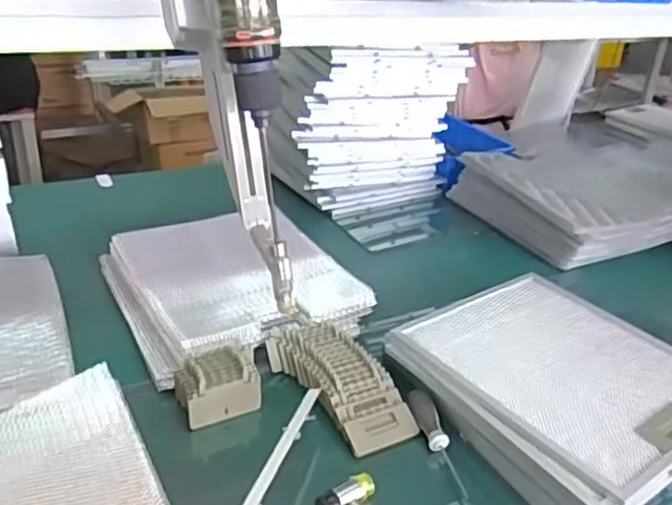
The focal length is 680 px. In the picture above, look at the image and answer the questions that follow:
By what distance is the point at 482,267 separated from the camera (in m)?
1.23

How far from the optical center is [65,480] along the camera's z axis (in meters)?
0.62

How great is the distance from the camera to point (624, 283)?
4.252ft

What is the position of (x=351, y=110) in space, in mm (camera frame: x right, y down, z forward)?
(29, -260, 1245)

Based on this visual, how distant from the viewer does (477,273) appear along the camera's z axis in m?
1.23

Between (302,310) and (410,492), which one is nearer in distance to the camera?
(410,492)

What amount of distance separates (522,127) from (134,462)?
63.17 inches

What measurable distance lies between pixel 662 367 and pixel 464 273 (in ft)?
1.51

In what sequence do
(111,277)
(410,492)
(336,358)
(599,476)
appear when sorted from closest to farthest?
(599,476)
(410,492)
(336,358)
(111,277)

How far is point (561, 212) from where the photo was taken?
116.1 centimetres

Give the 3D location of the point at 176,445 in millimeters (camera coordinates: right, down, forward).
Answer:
(-182, 221, 793)

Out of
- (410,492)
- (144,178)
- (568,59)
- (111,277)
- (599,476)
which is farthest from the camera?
(568,59)

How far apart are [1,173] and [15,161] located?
5.787 feet

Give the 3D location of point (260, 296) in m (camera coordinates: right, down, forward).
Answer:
(-0.103, 0.060, 0.946)

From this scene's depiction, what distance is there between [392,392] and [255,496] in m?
0.26

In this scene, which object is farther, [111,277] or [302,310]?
[111,277]

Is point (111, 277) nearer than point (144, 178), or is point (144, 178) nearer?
point (111, 277)

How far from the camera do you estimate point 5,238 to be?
108.7cm

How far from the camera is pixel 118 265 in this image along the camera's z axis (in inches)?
41.11

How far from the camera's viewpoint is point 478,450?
764mm

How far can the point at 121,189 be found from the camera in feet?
4.49

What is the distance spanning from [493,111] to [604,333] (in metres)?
1.22

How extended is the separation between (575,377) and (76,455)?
0.54 m
